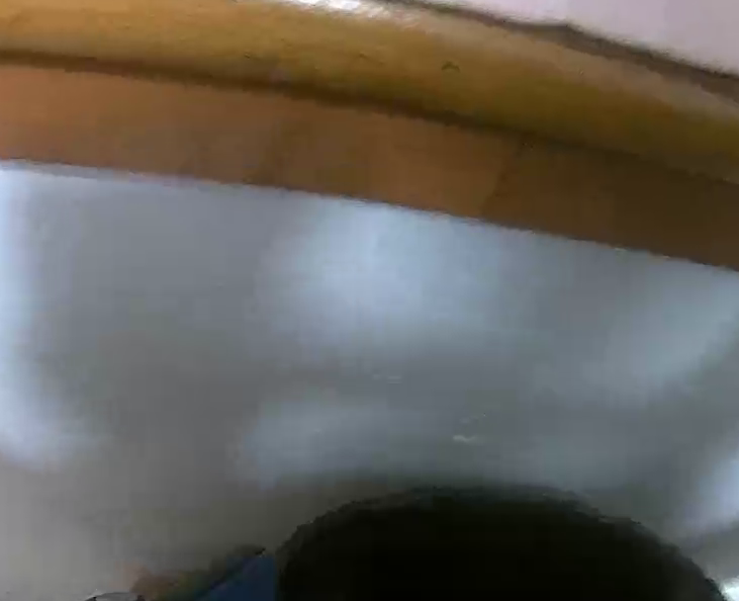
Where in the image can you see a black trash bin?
(536, 571)

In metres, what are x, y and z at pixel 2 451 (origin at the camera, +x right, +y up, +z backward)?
(-0.171, -0.063, -0.317)

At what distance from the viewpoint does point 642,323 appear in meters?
0.268

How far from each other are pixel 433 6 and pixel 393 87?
1.9 cm

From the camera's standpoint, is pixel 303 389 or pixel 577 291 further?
pixel 303 389

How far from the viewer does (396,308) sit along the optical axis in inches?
9.91

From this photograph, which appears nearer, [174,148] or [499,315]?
[174,148]

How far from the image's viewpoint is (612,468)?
37.1 centimetres

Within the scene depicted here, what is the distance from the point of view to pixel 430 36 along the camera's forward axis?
137 mm

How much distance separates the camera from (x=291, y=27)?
0.439ft

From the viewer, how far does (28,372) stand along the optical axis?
0.270 meters

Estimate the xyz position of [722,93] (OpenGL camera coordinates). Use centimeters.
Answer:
(7.4, 4.7, -14.9)

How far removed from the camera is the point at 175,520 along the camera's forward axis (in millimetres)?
380

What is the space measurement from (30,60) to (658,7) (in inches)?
5.20

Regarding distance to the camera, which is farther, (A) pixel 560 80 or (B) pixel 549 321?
(B) pixel 549 321

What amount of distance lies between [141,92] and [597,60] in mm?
95

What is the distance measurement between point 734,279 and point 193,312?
0.607 ft

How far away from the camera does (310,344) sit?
268 millimetres
